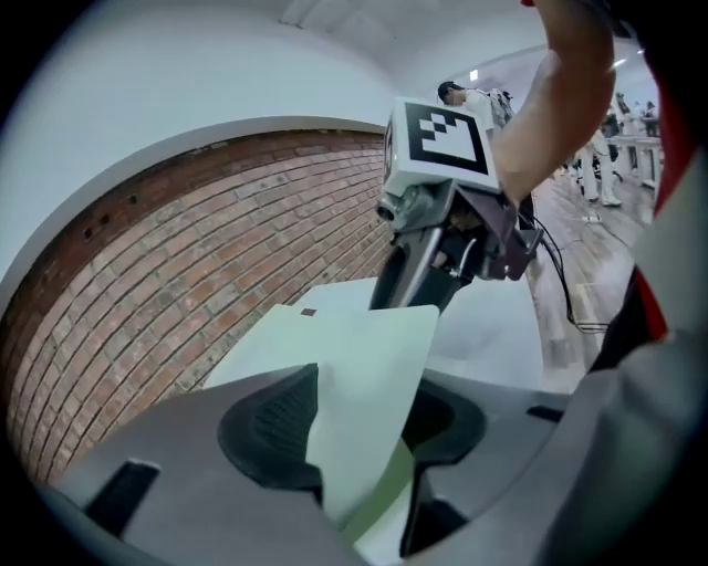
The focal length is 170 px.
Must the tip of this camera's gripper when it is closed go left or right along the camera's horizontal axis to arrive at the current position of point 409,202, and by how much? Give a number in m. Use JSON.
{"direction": "right", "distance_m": 0.037}

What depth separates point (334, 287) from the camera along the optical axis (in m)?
0.53

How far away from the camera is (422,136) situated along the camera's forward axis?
0.10 meters

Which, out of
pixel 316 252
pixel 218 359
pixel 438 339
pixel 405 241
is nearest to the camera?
pixel 405 241

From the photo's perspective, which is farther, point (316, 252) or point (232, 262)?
point (316, 252)

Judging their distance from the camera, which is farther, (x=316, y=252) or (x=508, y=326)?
(x=316, y=252)

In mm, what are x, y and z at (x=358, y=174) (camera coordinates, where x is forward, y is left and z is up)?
(993, -30, 728)

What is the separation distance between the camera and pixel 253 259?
55.6 centimetres

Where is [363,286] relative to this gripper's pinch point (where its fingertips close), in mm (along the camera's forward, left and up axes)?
(329, -16, 45)

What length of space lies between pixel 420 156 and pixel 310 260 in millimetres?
667

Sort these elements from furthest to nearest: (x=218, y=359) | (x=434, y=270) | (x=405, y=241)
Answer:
1. (x=218, y=359)
2. (x=405, y=241)
3. (x=434, y=270)

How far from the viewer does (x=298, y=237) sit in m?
0.69

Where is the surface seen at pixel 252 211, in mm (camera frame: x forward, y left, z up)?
(556, 390, 278)

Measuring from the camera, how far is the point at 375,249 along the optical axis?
3.425 feet

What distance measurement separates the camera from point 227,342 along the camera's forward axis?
1.537ft

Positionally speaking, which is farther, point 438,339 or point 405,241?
point 438,339

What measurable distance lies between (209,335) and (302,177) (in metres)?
0.77

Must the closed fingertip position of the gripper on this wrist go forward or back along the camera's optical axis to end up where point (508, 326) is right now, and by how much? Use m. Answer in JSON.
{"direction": "forward", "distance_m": 0.039}

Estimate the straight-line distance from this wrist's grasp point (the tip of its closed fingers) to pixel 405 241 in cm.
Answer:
10.5

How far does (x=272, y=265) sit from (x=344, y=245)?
39.0cm

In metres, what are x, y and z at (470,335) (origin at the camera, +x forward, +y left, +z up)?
(0.172, -0.138, -0.062)

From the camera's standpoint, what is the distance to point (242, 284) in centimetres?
52.3

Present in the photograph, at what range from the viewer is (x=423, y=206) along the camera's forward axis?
0.12 metres

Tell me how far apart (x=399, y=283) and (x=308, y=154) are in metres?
0.95

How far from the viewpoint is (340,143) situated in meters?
0.89

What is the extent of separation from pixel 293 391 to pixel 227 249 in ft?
2.05

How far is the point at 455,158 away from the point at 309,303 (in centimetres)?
50.2
